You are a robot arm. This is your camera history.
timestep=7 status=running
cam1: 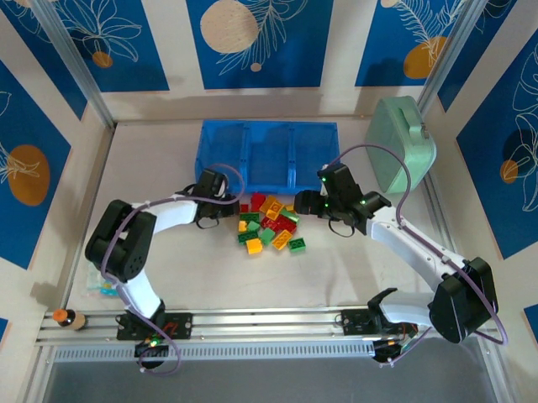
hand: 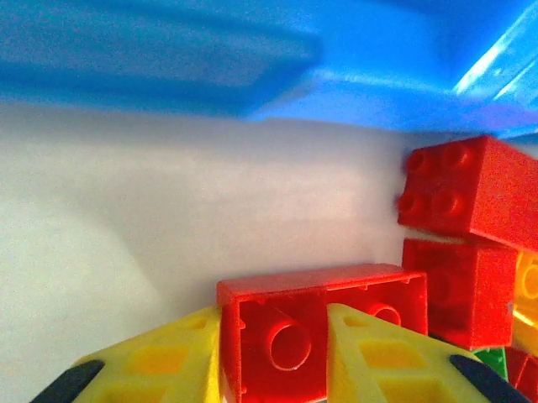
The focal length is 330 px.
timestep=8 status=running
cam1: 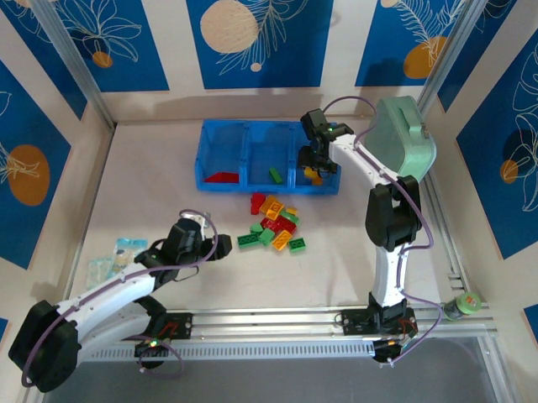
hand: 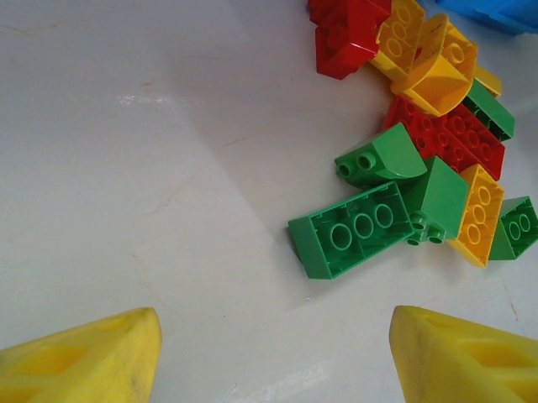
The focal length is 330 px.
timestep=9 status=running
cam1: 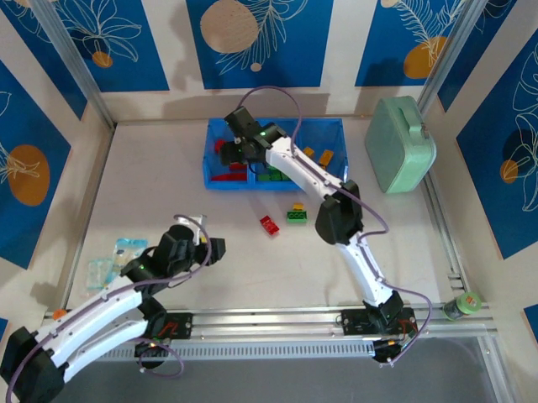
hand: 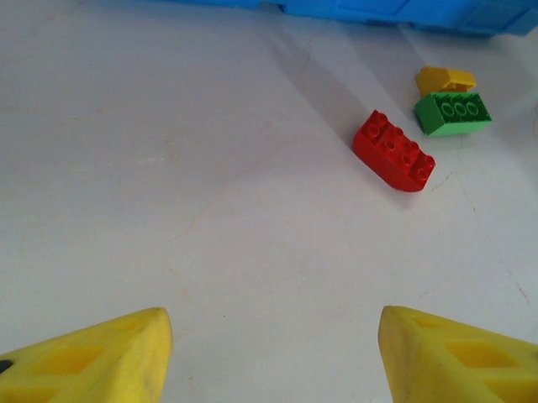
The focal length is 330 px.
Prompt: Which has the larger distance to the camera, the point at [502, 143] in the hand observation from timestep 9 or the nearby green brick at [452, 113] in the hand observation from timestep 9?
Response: The point at [502, 143] in the hand observation from timestep 9

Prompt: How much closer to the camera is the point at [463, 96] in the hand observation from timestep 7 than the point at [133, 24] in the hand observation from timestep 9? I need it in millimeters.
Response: 158 millimetres

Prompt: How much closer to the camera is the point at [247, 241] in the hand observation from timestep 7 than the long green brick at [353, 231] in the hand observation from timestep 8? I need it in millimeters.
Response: 57 millimetres

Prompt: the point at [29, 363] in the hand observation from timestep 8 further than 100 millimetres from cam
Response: No

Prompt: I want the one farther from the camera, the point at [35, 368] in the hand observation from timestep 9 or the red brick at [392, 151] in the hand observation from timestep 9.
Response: The red brick at [392, 151] in the hand observation from timestep 9

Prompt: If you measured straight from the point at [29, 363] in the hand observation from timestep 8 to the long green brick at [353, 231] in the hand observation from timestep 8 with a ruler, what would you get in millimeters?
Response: Around 135 millimetres

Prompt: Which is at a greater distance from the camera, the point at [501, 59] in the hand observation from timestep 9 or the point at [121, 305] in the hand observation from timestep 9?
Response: The point at [501, 59] in the hand observation from timestep 9

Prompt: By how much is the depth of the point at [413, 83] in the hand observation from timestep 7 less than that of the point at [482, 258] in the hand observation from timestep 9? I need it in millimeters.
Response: 200 millimetres

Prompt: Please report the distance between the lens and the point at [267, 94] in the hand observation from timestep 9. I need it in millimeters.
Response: Around 242 millimetres

